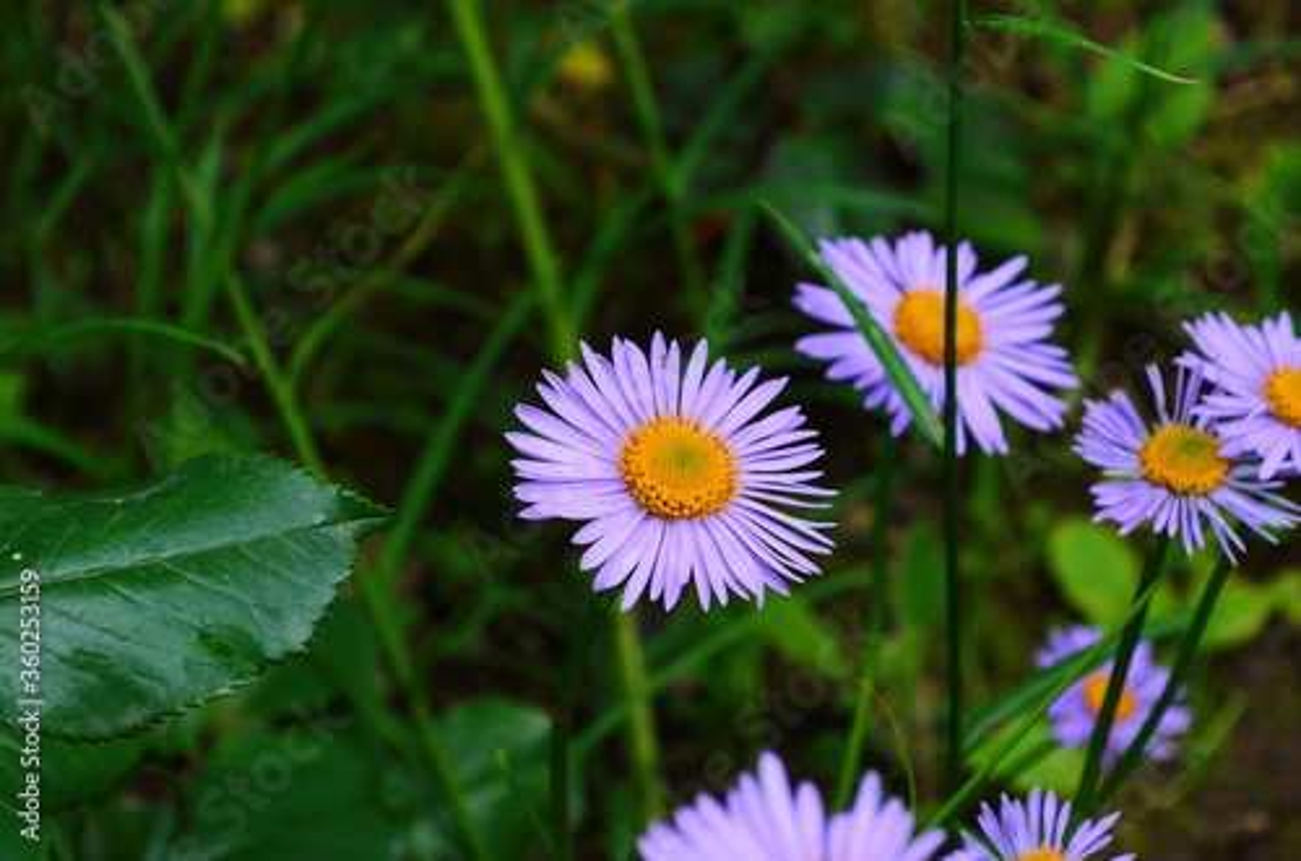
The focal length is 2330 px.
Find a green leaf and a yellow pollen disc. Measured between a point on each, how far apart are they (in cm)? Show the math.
Green leaf: pixel (872, 339), depth ≈ 29.8 cm
Yellow pollen disc: pixel (677, 469), depth ≈ 27.5 cm
Gap in the image plane ≈ 3.0 cm
Depth gap = 29.8 - 27.5 = 2.3 cm
Distance = sqrt(gap in the image plane^2 + depth gap^2) = sqrt(3.0^2 + 2.3^2) = 3.8 cm
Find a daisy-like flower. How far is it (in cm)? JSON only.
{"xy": [672, 474], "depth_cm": 27.4}
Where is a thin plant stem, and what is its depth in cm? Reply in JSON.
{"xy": [870, 620], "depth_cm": 33.2}
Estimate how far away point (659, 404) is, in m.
0.284
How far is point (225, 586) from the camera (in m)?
0.270
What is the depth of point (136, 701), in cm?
26.5
